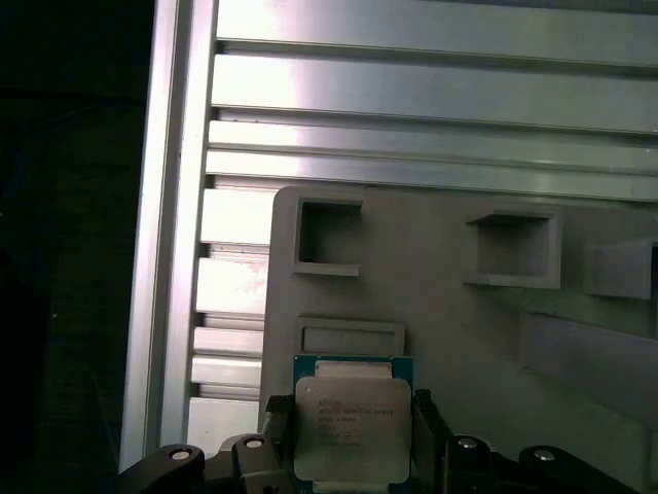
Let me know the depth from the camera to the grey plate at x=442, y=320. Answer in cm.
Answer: Somewhere near 22.5 cm.
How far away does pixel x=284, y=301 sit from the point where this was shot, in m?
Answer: That's 0.226 m.
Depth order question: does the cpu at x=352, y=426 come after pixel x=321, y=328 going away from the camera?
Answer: Nope.
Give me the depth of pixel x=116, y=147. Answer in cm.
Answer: Maybe 108.2 cm.
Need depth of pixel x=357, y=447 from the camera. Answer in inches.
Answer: Maybe 5.8 in.
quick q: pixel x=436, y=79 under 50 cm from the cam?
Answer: Yep.
